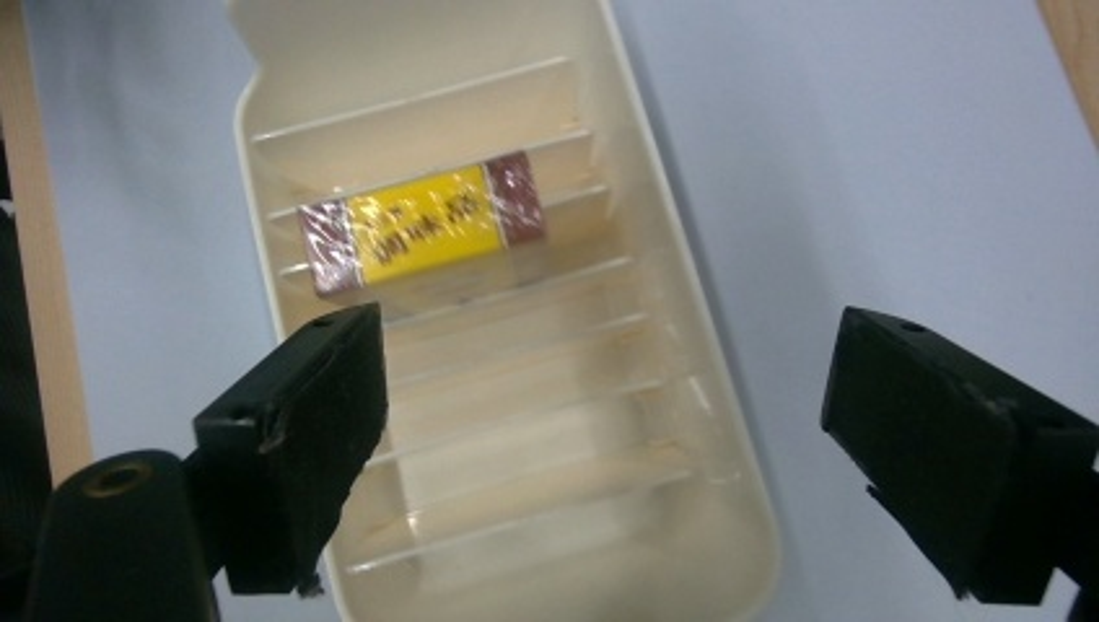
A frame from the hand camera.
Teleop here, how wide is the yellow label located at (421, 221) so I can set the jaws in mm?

roughly 21mm

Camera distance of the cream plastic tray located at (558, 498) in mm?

About 246mm.

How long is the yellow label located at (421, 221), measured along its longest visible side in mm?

My estimate is 33mm.

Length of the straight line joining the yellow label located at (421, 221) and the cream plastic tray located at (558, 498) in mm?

That's roughly 155mm.

